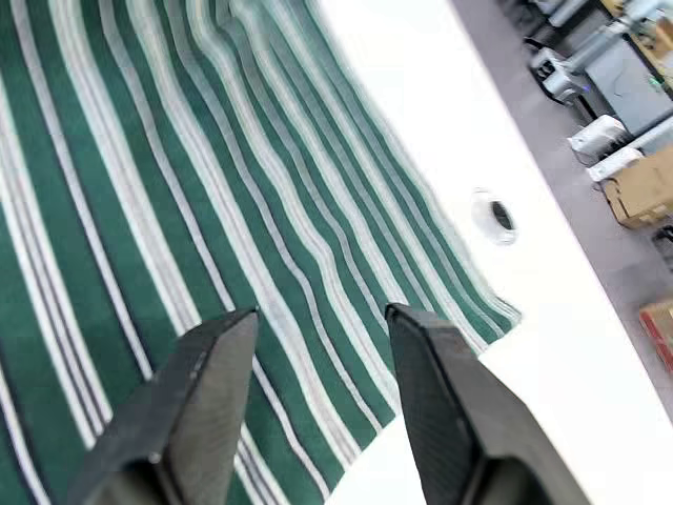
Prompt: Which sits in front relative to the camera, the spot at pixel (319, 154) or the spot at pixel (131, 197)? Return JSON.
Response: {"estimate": "spot at pixel (131, 197)"}

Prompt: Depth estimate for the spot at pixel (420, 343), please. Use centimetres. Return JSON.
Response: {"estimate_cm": 7.2}

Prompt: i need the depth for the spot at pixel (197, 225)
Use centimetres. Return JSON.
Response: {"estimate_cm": 16.5}

